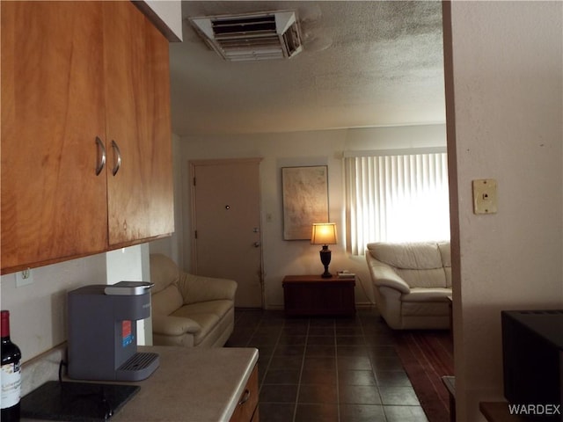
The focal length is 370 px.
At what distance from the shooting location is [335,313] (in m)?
4.44

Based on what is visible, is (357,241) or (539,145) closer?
(539,145)

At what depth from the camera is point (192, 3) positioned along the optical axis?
1.83 m

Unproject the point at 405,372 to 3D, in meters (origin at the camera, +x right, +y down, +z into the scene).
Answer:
(1.01, 1.30, 2.98)

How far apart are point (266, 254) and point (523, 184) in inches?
155

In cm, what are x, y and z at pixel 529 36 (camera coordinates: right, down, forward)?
(83, -58, 123)

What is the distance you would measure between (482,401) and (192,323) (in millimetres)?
2154

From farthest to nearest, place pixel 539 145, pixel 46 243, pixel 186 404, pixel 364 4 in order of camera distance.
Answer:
1. pixel 364 4
2. pixel 539 145
3. pixel 186 404
4. pixel 46 243

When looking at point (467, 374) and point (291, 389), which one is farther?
point (291, 389)

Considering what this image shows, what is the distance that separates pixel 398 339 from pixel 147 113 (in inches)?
133

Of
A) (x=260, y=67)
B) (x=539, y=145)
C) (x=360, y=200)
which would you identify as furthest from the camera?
(x=360, y=200)

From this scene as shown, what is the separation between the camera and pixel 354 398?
258cm

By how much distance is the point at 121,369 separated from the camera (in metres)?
1.20

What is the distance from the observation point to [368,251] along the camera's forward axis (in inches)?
182

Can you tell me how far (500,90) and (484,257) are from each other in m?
0.56

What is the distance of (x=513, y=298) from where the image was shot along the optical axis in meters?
1.25

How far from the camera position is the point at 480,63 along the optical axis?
1.25 m

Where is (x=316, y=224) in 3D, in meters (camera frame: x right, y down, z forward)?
(0.44, 0.17, 4.68)

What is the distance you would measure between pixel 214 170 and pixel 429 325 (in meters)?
3.26

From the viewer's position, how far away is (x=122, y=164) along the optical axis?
43.3 inches

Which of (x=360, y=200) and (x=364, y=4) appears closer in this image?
(x=364, y=4)

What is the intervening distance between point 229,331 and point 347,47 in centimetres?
285

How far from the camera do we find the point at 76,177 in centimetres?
89
